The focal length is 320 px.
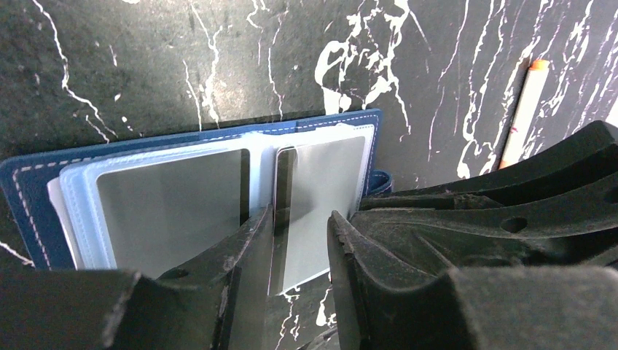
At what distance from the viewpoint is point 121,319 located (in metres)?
0.032

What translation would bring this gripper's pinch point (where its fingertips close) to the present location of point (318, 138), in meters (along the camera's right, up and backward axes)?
(0.009, 0.036, 0.000)

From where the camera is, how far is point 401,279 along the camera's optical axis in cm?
7.2

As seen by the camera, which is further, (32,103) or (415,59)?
(415,59)

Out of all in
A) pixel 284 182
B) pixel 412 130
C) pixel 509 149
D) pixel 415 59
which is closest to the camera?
pixel 284 182

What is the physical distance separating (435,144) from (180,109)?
0.582ft

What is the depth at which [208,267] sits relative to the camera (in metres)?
0.081

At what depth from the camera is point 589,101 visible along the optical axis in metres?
0.390

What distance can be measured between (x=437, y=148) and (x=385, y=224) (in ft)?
0.318

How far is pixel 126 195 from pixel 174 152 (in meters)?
0.023

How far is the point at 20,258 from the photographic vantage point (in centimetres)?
10.7

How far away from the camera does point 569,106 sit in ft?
1.165

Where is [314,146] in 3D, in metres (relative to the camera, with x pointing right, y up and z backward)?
(0.005, 0.015, -0.149)

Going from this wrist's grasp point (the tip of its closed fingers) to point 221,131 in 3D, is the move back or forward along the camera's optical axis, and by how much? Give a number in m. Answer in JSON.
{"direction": "back", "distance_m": 0.022}

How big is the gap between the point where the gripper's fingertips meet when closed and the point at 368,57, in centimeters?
8.5

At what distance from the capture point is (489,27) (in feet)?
0.665

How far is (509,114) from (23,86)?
0.322 metres

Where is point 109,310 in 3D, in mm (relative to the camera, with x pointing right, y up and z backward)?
(-20, -13, -31)

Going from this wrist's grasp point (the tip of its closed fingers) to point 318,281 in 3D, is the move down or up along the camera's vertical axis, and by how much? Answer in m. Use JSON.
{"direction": "down", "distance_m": 0.053}

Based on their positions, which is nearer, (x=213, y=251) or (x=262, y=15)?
(x=213, y=251)

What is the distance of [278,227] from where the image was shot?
0.155 metres

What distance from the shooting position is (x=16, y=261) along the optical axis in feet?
0.348

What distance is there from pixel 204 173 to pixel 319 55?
7.2cm

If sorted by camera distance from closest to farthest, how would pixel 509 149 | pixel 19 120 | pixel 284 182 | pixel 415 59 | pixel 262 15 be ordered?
1. pixel 19 120
2. pixel 262 15
3. pixel 284 182
4. pixel 415 59
5. pixel 509 149

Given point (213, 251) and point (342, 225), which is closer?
point (213, 251)

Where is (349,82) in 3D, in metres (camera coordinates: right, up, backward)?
(0.023, 0.047, -0.156)

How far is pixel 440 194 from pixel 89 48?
15.9 centimetres
